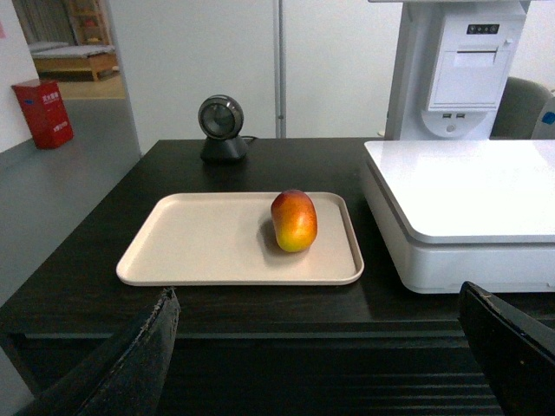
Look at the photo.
<question>Is the point at (98,321) more in the foreground than the beige tray at (200,246)?</question>
<answer>Yes.</answer>
<question>What's the additional depth of the mango at (295,220) compared with the point at (491,305), in cm?</question>
<answer>35.6 centimeters.</answer>
<question>The mango at (295,220) from the round black scanner at (223,128), distance, in cm?</question>
<answer>36.2 centimeters.</answer>
<question>Ranking the round black scanner at (223,128) and the point at (251,243) by distance from the camera, which comes out farther?</question>
<answer>The round black scanner at (223,128).</answer>
<question>Distance from the beige tray at (200,246) to the point at (440,42), in cm?</question>
<answer>48.0 centimeters.</answer>
